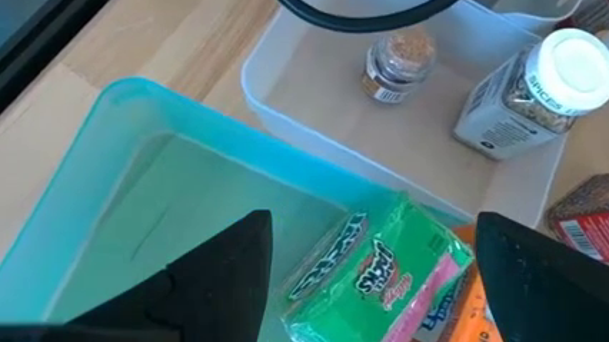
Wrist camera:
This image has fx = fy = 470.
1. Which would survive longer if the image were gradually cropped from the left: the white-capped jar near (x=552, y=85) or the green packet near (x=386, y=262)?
The white-capped jar
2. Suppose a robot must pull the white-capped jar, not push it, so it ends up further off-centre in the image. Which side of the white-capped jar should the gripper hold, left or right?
Right
